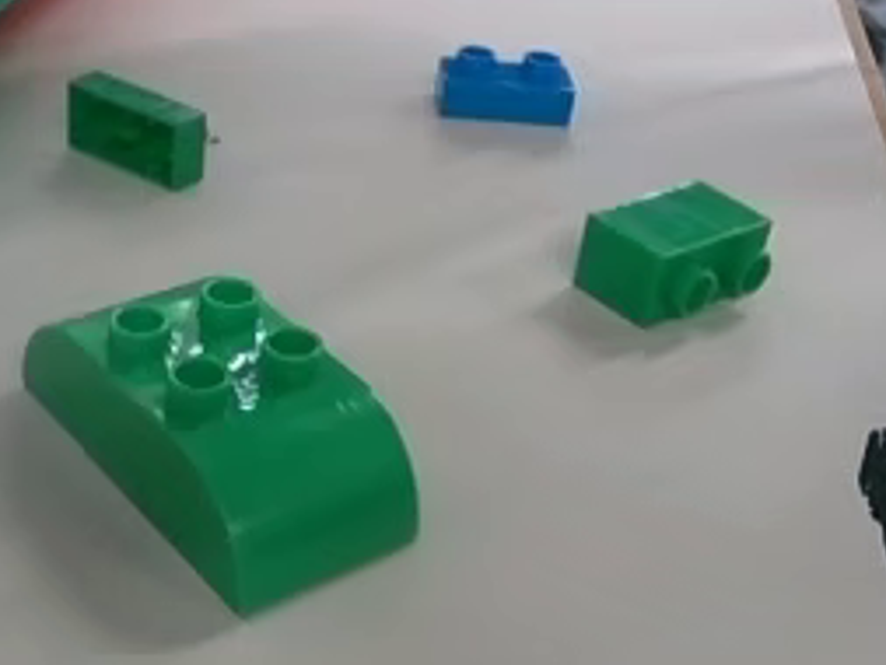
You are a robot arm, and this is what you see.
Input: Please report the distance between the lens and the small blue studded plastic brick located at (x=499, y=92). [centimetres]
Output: 32.6 centimetres
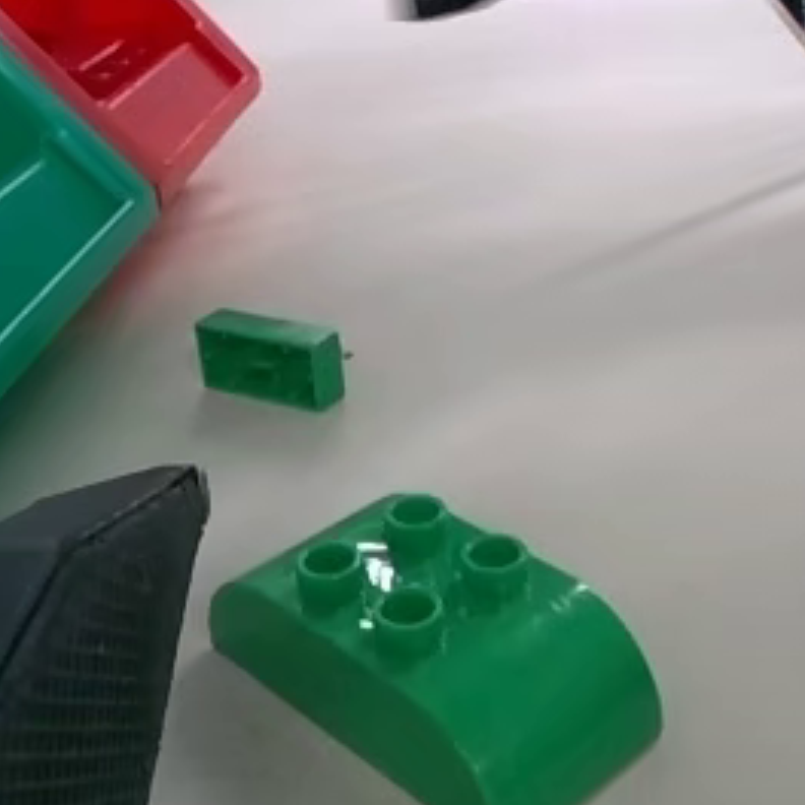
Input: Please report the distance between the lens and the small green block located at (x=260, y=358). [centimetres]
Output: 25.6 centimetres
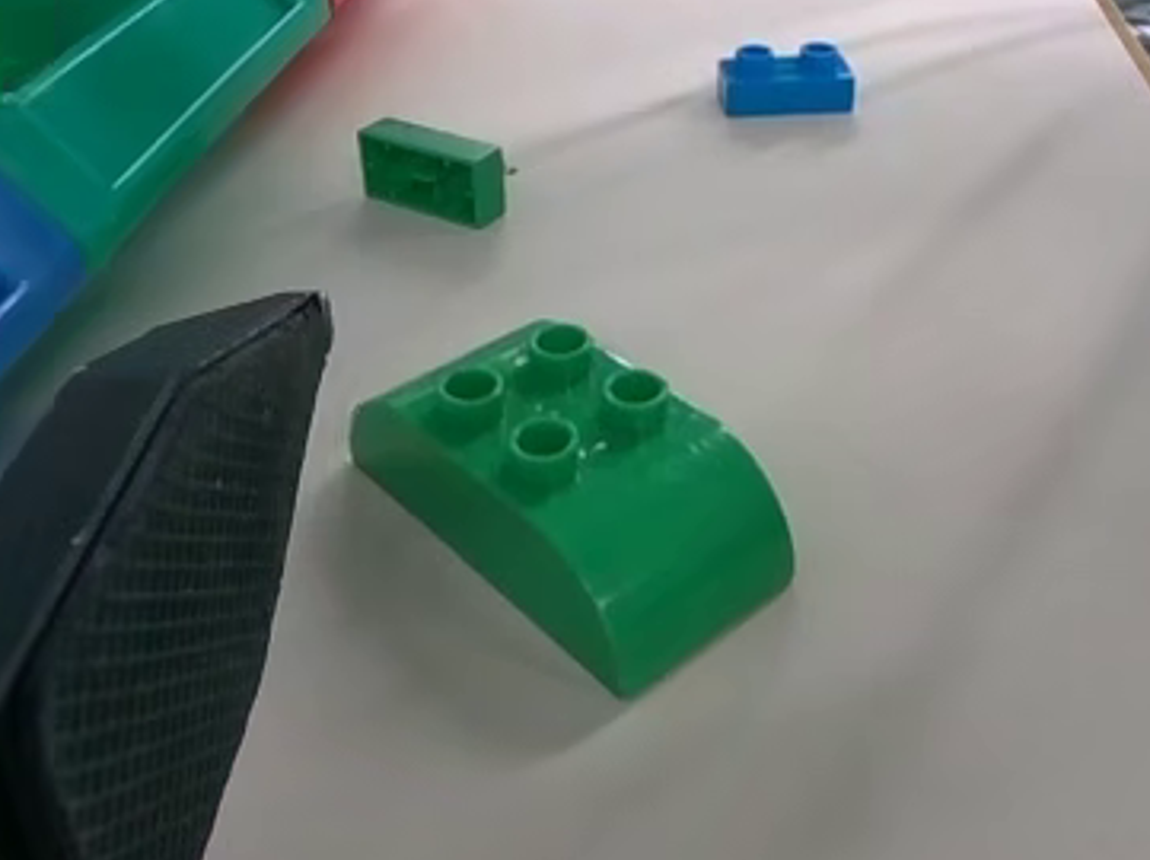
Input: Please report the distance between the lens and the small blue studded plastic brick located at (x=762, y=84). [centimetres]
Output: 30.3 centimetres
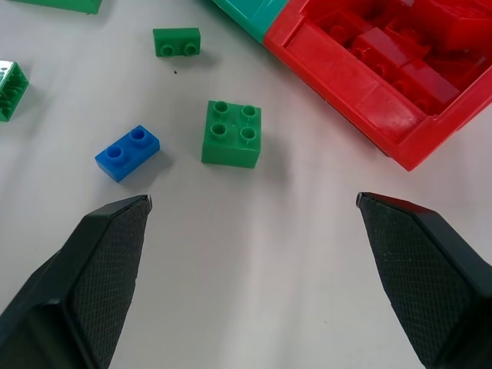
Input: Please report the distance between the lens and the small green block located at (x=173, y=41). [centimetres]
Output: 20.9 centimetres
